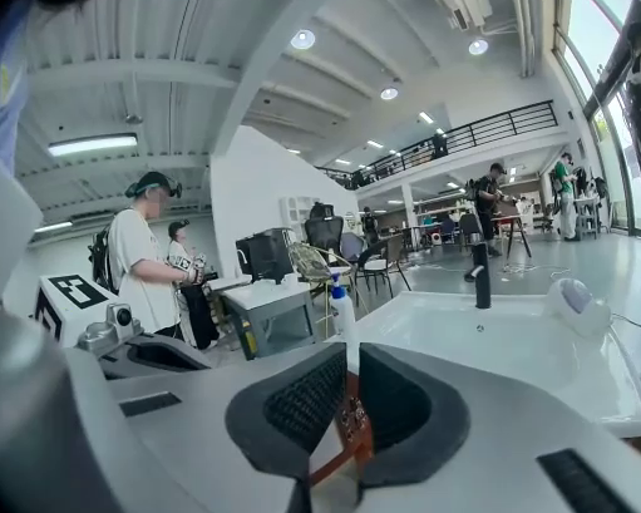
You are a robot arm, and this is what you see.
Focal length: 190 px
Input: am i right that the point at (231, 168) is further from camera than the point at (457, 275)
Output: Yes.
Input: Please estimate how far the point at (484, 154) lies from the point at (242, 195). Give it in cm.
Output: 583
Input: What distance separates the point at (484, 154) from the camera in cm?
Output: 347
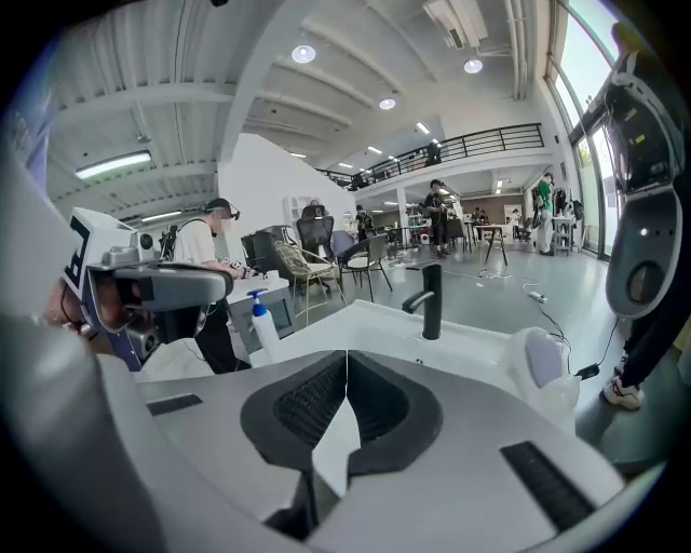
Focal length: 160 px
Input: am i right that the point at (447, 305) is further from camera than the point at (444, 140)
Output: No.
Input: Please estimate how far the point at (361, 264) lies from the point at (423, 170). Give it in cm.
Output: 501
Input: What distance separates the point at (361, 264) from the camera in cm?
Output: 165
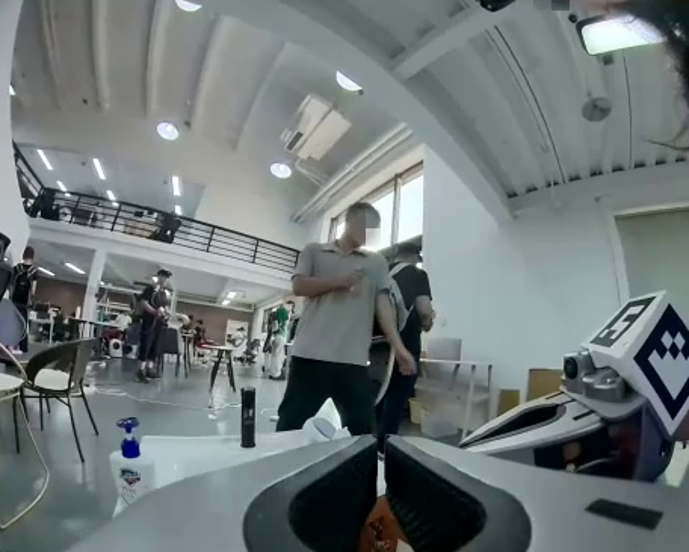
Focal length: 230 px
Input: am i right that the point at (525, 260) is further from camera than the point at (259, 144)
Output: No.
Input: Please estimate how far the point at (525, 260) lies from the point at (345, 472). Give it in cm.
Output: 264
Input: What distance separates the point at (204, 260) from the camera in cm?
Output: 527
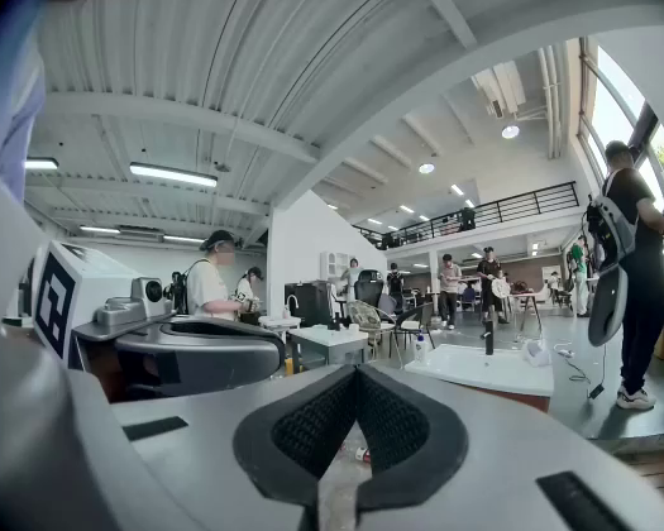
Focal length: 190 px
Input: am i right that the point at (521, 172) is further from camera than the point at (358, 114)
Output: Yes.
Input: Please estimate how far the point at (205, 215) lies from the point at (506, 230). Give it in cm.
Output: 799
Input: What distance separates the point at (467, 133) from the camera in cm?
Output: 414
